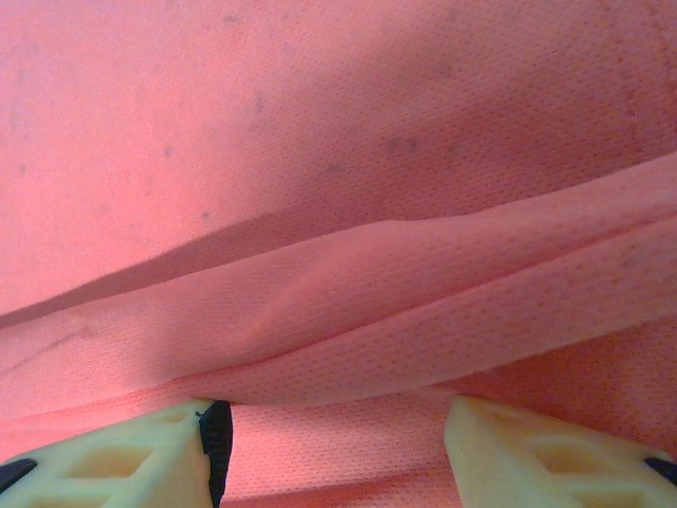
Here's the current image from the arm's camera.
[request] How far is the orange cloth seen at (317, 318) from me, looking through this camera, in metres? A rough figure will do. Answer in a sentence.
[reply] From the viewpoint of this photo, the orange cloth seen at (317, 318) is 0.09m away.
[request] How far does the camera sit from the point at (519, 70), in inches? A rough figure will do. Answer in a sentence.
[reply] The depth of the point at (519, 70) is 4in.
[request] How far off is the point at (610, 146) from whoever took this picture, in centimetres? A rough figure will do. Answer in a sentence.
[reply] Relative to the camera, the point at (610, 146) sits at a depth of 8cm.
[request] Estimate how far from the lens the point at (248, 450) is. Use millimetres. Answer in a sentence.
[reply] The depth of the point at (248, 450) is 106mm.
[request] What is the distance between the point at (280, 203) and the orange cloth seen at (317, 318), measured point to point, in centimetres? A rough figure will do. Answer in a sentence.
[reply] In the real scene, the point at (280, 203) and the orange cloth seen at (317, 318) are separated by 3cm, point to point.
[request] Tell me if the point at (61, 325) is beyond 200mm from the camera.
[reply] No
